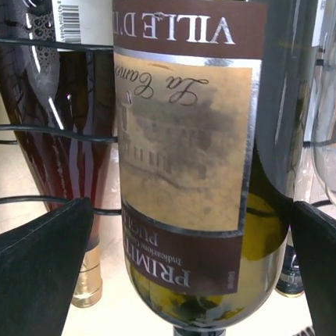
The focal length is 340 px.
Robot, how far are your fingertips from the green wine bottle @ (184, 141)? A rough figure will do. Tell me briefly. The green wine bottle @ (184, 141) is located 2 inches from the end effector's fingertips.
